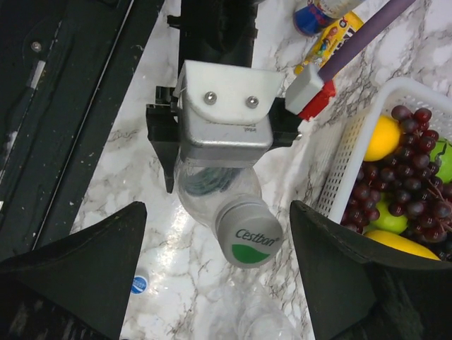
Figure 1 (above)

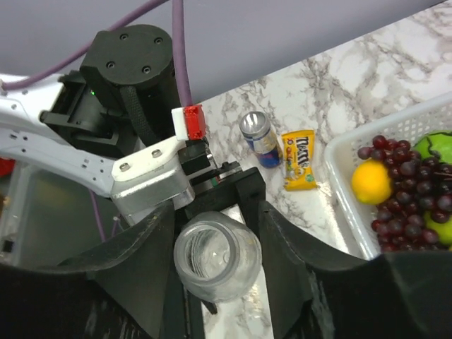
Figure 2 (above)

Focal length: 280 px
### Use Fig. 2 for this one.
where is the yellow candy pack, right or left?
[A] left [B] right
B

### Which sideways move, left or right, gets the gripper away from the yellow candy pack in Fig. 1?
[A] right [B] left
B

